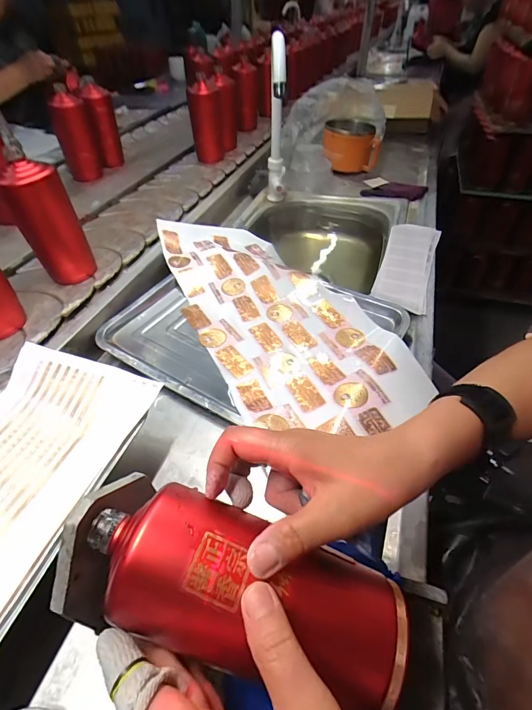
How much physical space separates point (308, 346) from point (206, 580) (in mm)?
350

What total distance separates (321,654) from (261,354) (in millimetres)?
346

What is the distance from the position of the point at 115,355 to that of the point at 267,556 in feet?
1.293

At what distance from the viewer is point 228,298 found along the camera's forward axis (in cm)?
60.1

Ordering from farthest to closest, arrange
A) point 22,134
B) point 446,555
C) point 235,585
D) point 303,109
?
point 22,134 → point 303,109 → point 446,555 → point 235,585

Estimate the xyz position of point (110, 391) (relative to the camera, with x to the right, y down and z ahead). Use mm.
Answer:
(-167, 39, 394)

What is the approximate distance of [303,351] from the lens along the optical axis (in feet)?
1.664

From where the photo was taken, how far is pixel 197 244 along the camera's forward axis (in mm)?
712

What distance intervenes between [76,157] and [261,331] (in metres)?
0.795

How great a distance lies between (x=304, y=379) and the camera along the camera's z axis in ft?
1.540

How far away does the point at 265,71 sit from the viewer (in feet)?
3.991

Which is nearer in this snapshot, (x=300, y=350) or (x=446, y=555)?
(x=446, y=555)

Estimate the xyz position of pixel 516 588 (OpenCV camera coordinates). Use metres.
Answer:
(0.162, 0.151, 0.238)

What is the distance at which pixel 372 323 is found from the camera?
0.531 meters

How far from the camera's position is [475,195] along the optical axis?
143.8cm

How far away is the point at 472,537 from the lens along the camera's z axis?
37.1 centimetres

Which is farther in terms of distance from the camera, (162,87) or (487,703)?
(162,87)

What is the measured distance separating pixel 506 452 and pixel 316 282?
1.257 feet

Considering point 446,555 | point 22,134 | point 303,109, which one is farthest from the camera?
point 22,134

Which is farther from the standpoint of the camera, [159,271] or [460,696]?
[159,271]

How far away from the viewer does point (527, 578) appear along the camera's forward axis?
0.234 m

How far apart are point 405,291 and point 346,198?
0.411 meters

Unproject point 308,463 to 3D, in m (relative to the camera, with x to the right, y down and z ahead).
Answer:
(0.026, 0.067, 0.227)
